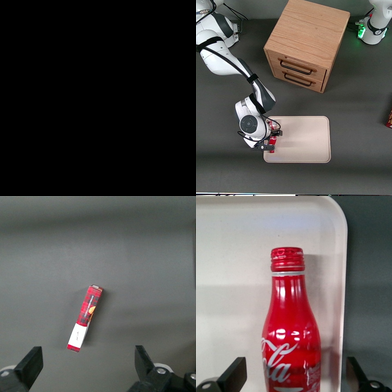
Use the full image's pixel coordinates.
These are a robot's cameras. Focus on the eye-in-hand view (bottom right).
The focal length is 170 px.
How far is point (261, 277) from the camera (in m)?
0.181
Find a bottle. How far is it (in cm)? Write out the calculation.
Pixel: (292, 328)
Opposite edges: (263, 327), (317, 327)
Apparent size = 317 - 263 = 54 px
True size ~ 4.6 cm
Depth = focal length * true size / apparent size = 170 * 4.6 / 54 = 14.5 cm
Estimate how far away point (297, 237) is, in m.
0.174
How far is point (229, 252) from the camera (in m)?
0.179
